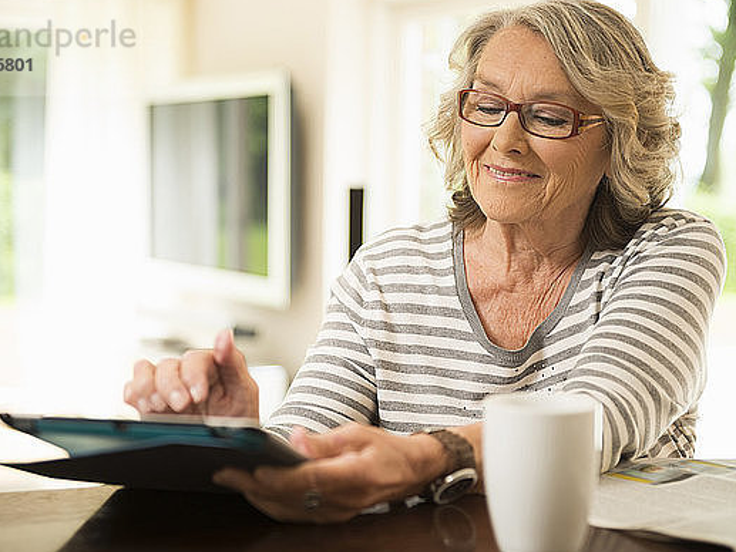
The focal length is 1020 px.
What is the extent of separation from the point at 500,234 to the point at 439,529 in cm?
67

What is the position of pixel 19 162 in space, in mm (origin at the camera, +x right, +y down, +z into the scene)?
(-1774, -576, 5167)

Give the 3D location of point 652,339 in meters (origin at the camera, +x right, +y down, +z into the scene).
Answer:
(0.32, 0.07, 1.14)

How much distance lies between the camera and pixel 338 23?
397 cm

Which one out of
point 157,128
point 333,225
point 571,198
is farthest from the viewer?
point 157,128

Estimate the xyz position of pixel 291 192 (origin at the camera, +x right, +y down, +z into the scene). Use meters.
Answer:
(-0.31, -0.33, 4.06)

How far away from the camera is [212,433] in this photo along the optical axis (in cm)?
78

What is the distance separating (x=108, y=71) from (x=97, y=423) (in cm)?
463

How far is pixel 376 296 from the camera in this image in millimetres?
1458

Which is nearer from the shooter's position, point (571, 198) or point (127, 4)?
point (571, 198)

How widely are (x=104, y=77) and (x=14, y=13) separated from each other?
55 centimetres

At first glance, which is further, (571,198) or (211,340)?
(211,340)

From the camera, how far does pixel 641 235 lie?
136 cm

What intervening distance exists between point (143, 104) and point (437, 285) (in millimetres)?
4028

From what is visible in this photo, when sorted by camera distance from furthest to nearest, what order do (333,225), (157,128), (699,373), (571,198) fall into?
(157,128)
(333,225)
(571,198)
(699,373)

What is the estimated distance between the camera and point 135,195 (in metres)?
5.32

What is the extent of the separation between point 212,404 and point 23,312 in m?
4.36

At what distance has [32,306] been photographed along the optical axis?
5.18 m

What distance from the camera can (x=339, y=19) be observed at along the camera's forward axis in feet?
13.0

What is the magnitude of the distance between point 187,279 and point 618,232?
3631 millimetres

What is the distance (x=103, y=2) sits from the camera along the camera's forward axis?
17.0ft

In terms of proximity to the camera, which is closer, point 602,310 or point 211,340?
point 602,310

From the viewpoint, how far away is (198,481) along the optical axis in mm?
889
